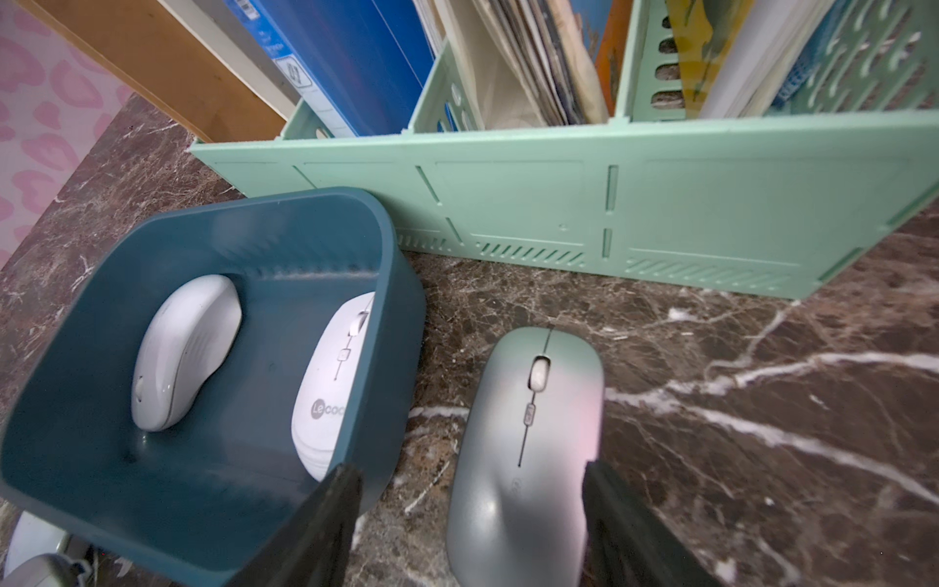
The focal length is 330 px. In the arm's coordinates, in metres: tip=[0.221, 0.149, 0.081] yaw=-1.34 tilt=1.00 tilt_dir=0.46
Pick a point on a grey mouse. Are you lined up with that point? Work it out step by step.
Grey mouse: at (516, 522)
Going straight down, the gripper lands at: (505, 484)
Offset right in the picture ≈ 0.003 m
Offset up in the picture ≈ -0.013 m
Picture right, in the arm's axes = (cos(yaw), sin(yaw)) = (cos(-1.34), sin(-1.34)) = (0.229, -0.973)
Picture up, in the arm's axes = (-sin(yaw), cos(yaw)) = (0.973, 0.229)
Move = offset right × picture right + offset up × picture up = 0.003 × (0.229, -0.973) + (-0.013) × (0.973, 0.229) = (-0.012, -0.006) m
Goal = tip + move = (0.221, 0.149) + (-0.012, -0.006) = (0.209, 0.143) m
Length of the move = √((-0.012)² + (-0.006)²) = 0.013 m
Lined up (within 0.02 m)? 0.013 < 0.02, so yes
